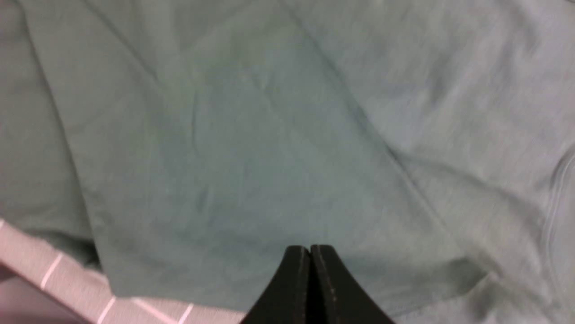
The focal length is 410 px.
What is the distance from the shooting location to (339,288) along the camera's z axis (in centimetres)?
8.9

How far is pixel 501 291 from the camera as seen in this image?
27.9 centimetres

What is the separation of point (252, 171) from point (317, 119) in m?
0.06

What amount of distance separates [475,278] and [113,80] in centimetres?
28.4

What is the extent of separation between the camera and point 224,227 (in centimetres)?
28.0

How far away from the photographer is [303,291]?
0.09m

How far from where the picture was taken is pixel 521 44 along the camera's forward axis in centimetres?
27.5

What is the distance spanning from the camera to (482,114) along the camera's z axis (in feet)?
0.90

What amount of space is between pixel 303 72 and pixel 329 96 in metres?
0.02

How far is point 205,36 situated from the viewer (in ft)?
0.92

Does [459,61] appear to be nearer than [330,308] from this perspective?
No

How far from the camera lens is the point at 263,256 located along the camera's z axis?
28.0 centimetres

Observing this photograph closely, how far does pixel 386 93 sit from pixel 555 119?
0.12m

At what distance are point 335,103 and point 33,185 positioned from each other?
8.63 inches

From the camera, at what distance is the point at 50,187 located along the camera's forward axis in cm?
28.7

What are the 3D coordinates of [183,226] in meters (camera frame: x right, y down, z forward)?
(-0.077, 0.039, 0.279)

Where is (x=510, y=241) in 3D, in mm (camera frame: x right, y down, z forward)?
(146, 49, 279)

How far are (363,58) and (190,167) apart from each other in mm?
140

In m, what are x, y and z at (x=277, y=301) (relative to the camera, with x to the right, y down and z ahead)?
(-0.004, 0.027, 0.084)

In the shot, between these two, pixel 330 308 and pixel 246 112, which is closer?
pixel 330 308

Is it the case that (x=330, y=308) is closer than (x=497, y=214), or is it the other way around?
(x=330, y=308)
